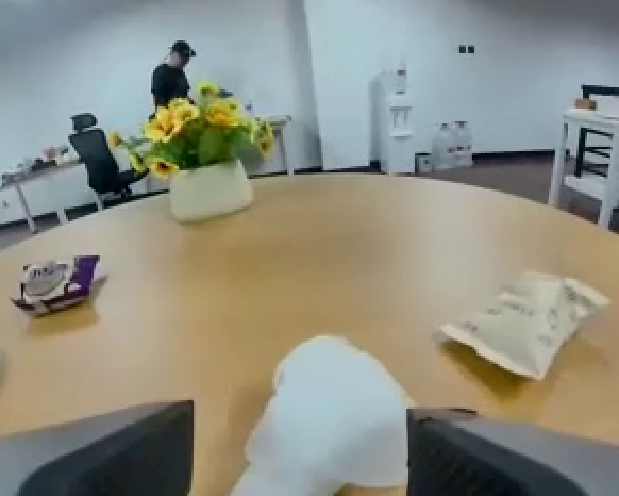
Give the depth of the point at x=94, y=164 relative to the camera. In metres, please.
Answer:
approximately 2.85 m
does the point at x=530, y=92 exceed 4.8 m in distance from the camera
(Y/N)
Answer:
N
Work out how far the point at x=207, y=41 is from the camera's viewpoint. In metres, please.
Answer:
approximately 2.97 m
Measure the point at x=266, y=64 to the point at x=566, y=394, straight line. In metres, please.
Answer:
approximately 3.68 m
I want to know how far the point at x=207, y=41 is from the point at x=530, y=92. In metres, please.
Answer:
approximately 3.86 m
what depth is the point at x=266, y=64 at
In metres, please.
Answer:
approximately 3.15 m
